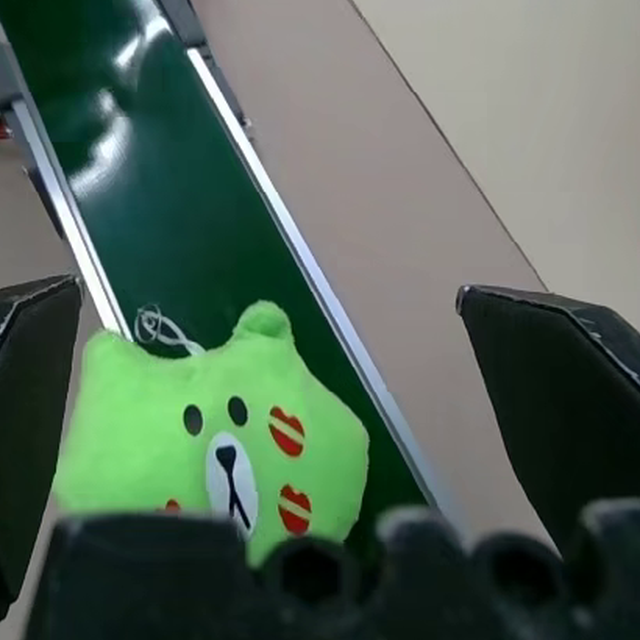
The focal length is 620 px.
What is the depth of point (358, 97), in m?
0.39
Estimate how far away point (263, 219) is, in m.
0.29
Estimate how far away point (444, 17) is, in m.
0.42
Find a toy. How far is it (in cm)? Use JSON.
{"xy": [231, 431], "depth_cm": 18.9}
